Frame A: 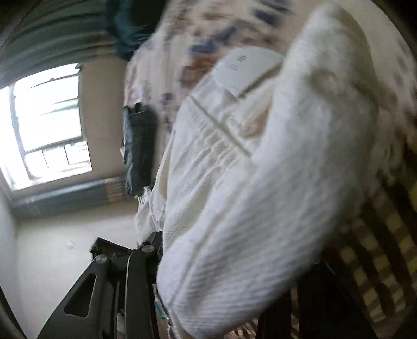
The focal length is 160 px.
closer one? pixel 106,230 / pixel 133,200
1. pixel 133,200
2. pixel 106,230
2. pixel 106,230
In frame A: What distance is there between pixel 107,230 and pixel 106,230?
0.02 m
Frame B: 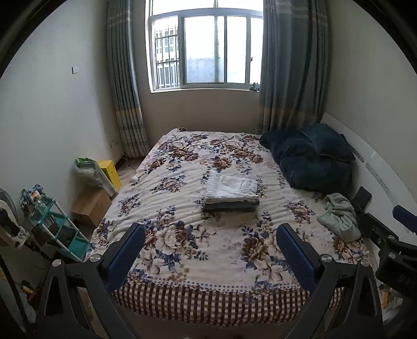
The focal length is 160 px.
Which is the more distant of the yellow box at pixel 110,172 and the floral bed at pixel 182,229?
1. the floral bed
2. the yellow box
2. the yellow box
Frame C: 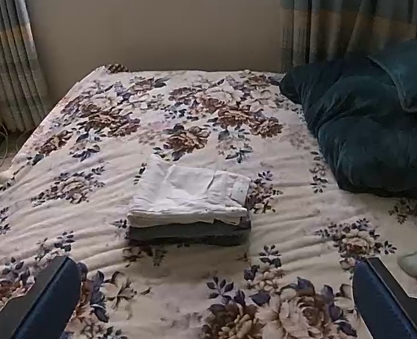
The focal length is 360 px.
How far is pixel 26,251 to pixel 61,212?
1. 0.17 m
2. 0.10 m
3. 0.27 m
1. 0.17 m
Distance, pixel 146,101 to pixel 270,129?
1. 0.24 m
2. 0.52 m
2. 0.52 m
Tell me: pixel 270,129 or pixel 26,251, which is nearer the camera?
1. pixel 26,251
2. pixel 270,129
1. pixel 26,251
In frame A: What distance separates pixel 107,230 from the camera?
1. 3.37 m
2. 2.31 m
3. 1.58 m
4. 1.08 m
3. 1.58 m
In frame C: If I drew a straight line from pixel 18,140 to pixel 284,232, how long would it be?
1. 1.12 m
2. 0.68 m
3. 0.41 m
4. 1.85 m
4. 1.85 m
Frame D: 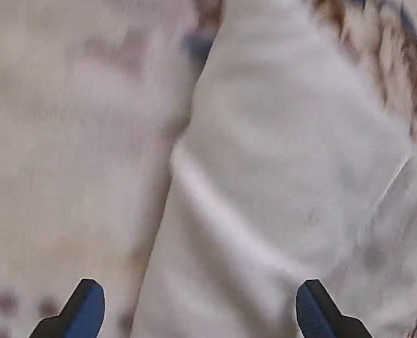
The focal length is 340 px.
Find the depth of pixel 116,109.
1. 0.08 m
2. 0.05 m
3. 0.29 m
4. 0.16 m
4. 0.16 m
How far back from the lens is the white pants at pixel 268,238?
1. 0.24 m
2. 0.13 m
2. 0.13 m
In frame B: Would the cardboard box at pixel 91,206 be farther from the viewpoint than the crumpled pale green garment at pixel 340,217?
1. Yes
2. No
1. Yes
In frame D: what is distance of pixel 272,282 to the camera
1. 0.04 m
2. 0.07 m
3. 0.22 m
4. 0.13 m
4. 0.13 m
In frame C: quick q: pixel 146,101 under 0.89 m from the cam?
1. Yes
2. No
2. No
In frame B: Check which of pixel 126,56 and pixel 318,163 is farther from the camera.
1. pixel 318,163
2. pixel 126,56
2. pixel 126,56
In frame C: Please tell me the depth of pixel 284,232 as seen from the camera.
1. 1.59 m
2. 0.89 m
2. 0.89 m
